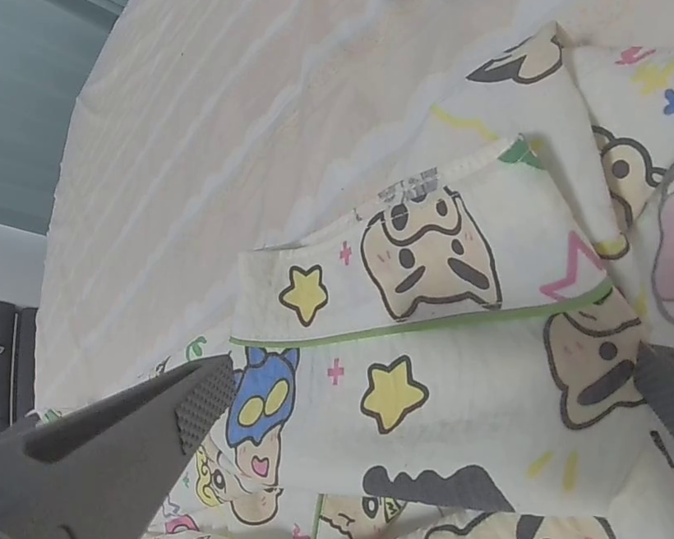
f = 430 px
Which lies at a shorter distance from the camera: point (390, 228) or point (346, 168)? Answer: point (390, 228)
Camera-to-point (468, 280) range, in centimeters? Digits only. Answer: 11.0
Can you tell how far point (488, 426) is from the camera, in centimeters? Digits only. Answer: 9.7
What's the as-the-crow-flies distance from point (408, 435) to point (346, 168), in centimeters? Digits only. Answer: 11.5
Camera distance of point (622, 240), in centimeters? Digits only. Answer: 9.3
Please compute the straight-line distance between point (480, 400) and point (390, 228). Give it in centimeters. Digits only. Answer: 5.7
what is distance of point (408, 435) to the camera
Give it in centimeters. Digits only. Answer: 11.3
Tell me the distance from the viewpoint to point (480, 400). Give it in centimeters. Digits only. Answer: 10.1
